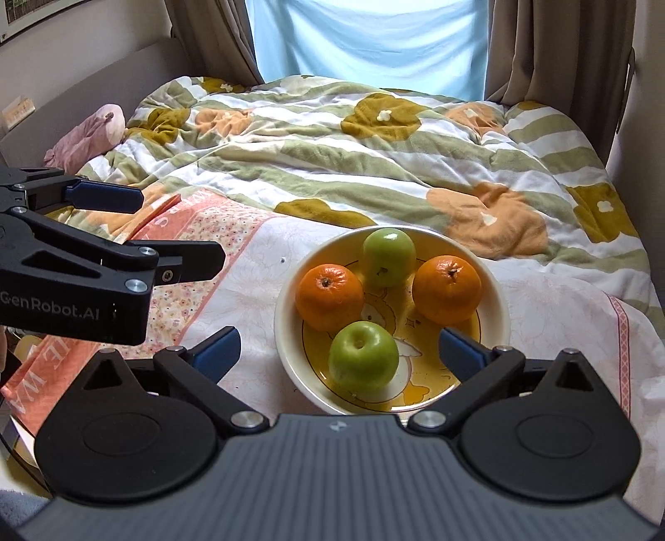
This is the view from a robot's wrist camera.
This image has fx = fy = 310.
Q1. Would cropping away the left half of this picture keep the pink plush toy in view?
A1. no

Q2. With x set to the pink plush toy's center column, would img[:, x:] contain the green apple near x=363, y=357's center?
A2. yes

Q3. With one ping from a sonar on the camera, would it pick up the echo off the pink plush toy before the one off the green apple?
A3. no

Q4. Would the pink plush toy need a longer hook than the green apple to pull it in to the camera?
A4. yes

Q5. If the photo were flipped upside down, which of the green apple or the pink plush toy would end up nearer the top edge?
A5. the green apple

